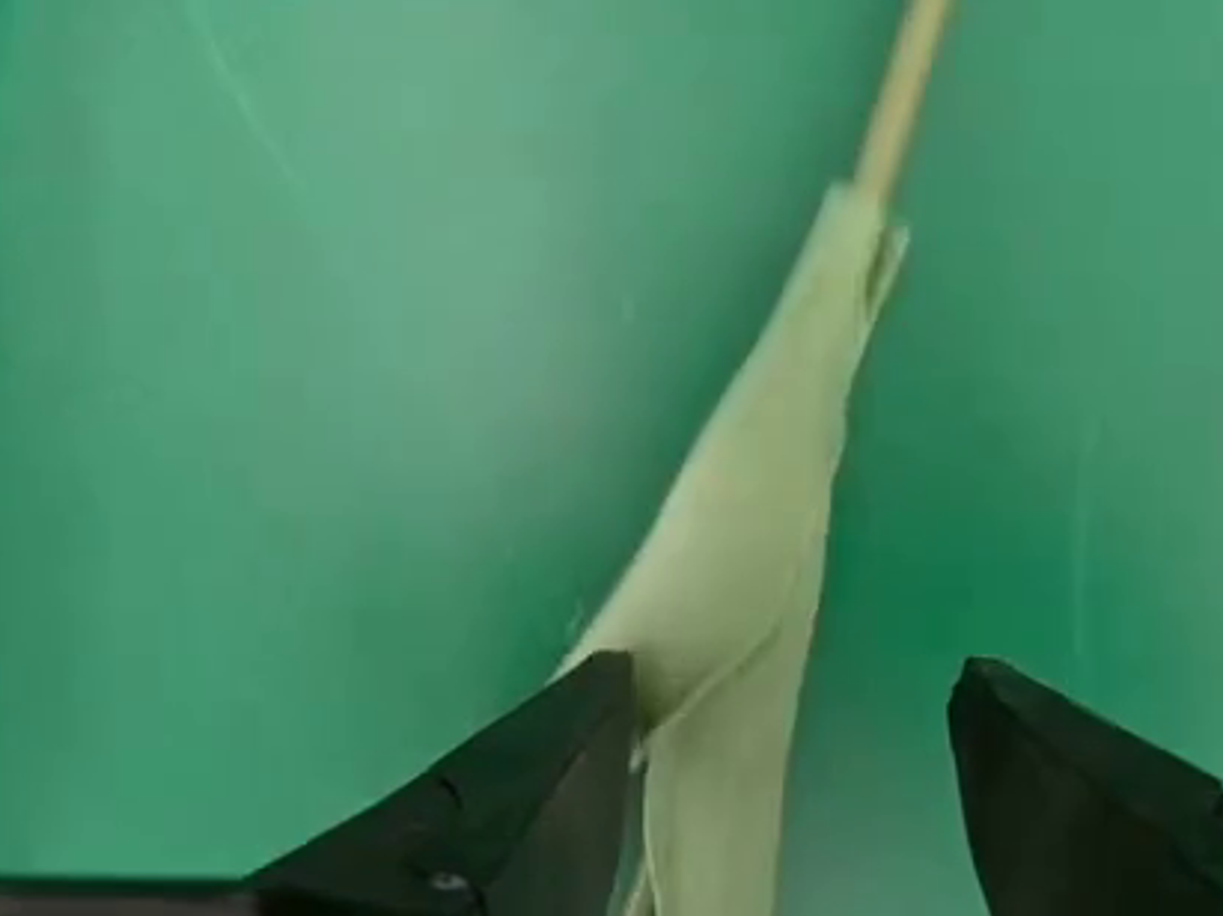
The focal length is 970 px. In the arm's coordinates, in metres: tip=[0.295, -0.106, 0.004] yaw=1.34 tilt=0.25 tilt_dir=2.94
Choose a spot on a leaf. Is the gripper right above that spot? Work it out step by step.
Leaf: pixel (733, 631)
Spot straight below the gripper: (777, 674)
Offset right in the image ≈ -0.005 m
Offset up in the image ≈ 0.006 m
Image right, in the arm's axes = (cos(yaw), sin(yaw)) = (cos(1.34), sin(1.34)) = (0.229, 0.973)
Image up, in the arm's axes = (-sin(yaw), cos(yaw)) = (-0.973, 0.229)
Move = offset right * image right + offset up * image up = -0.005 * (0.229, 0.973) + 0.006 * (-0.973, 0.229) = (-0.007, -0.003) m
New position = tip + move = (0.295, -0.106) + (-0.007, -0.003) = (0.288, -0.109) m
Distance to move = sqrt((-0.007)^2 + (-0.003)^2) = 0.008 m
Lined up (within 0.02 m)? 0.008 < 0.02, so yes
